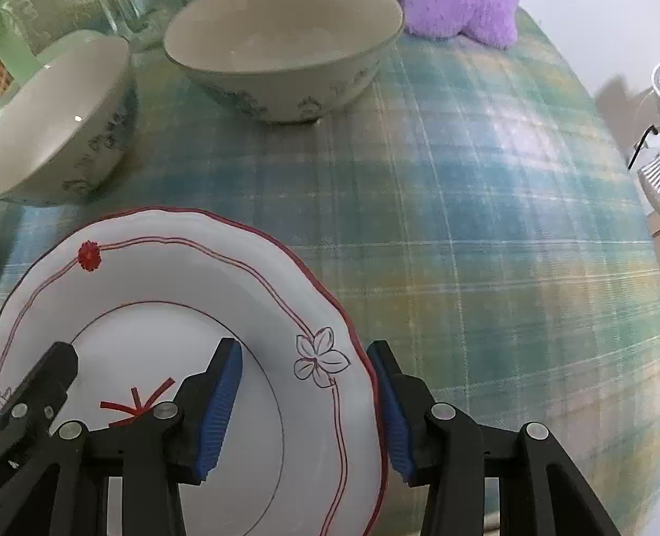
Does point column 194, row 517 or the plaid tablecloth near column 491, row 199 sit farther from the camera? Use a full sentence. Checking point column 194, row 517 against the plaid tablecloth near column 491, row 199, the farther from the camera turns out to be the plaid tablecloth near column 491, row 199.
Does point column 527, row 336 or point column 135, row 224 sit farther from the camera? Use a full sentence. Checking point column 527, row 336 against point column 135, row 224, the farther from the camera turns out to be point column 527, row 336.
Does point column 268, row 307 or point column 57, row 203 sit farther from the camera? Use a full sentence. Checking point column 268, row 307 against point column 57, row 203, the farther from the camera turns out to be point column 57, row 203.
Does point column 207, row 281 or point column 92, row 197 sit farther from the camera? Use a full sentence. Checking point column 207, row 281 against point column 92, row 197, the farther from the camera turns out to be point column 92, row 197.
